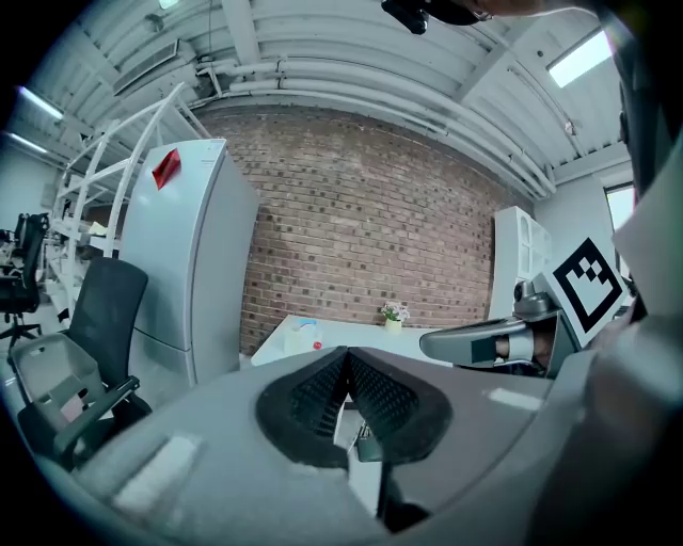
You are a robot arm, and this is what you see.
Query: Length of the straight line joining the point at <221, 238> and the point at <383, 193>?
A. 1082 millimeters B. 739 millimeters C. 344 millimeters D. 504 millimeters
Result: A
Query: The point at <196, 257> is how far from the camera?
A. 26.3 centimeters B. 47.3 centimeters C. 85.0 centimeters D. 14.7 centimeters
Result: B
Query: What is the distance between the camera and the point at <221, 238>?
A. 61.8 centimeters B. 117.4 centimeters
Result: A
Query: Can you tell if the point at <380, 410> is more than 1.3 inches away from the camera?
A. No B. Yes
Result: B
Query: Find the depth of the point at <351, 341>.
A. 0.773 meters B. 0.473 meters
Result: A
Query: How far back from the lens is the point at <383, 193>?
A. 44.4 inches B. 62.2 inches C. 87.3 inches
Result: A
